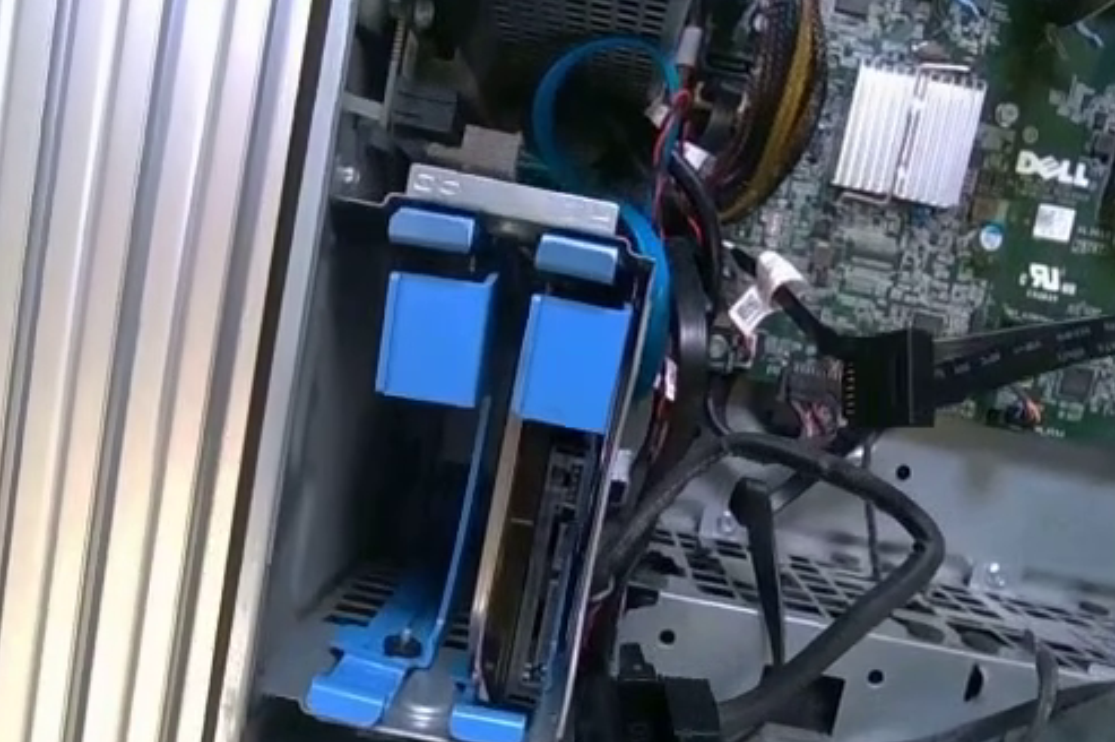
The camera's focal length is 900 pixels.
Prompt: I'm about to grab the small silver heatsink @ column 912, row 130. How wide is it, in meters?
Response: I'd put it at 0.044 meters.

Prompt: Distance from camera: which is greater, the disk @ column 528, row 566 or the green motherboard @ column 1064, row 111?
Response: The green motherboard.

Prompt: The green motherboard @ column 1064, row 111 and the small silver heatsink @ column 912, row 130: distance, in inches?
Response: About 2.2 inches, straight-line.

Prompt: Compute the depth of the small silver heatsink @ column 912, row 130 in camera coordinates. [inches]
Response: That's 11.9 inches.

